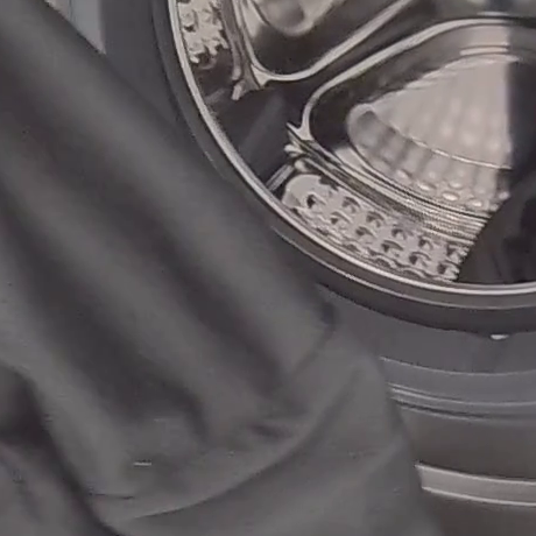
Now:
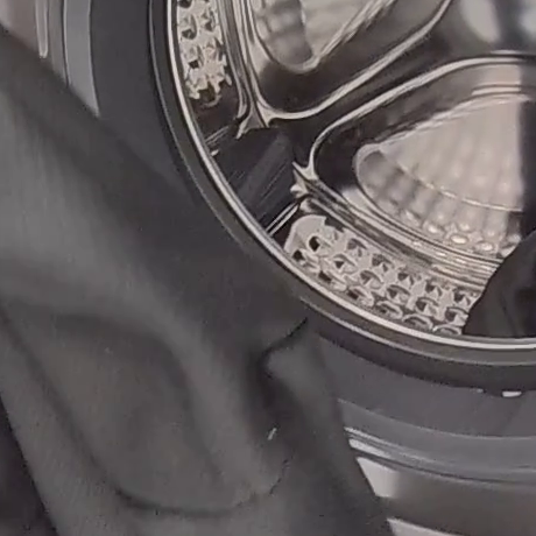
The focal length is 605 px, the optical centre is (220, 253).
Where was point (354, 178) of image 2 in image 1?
[347, 138]
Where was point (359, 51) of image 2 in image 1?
[351, 14]
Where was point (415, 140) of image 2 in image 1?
[406, 100]
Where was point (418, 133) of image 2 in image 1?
[409, 93]
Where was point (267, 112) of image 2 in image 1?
[262, 74]
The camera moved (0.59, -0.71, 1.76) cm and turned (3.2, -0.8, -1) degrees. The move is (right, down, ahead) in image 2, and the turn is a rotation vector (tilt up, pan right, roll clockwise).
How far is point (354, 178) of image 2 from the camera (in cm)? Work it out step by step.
Same point in image 1: (347, 138)
Lens distortion: small
With the camera's turn undone = (347, 138) rotated by (-3.2, 0.8, 1) degrees = (356, 175)
Parallax in y = 175 - 178 = -3 px, too small to triangulate
Depth: about 56.4 cm
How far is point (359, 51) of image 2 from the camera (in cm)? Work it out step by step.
Same point in image 1: (351, 14)
Lens distortion: too large to triangulate
Depth: about 49.2 cm
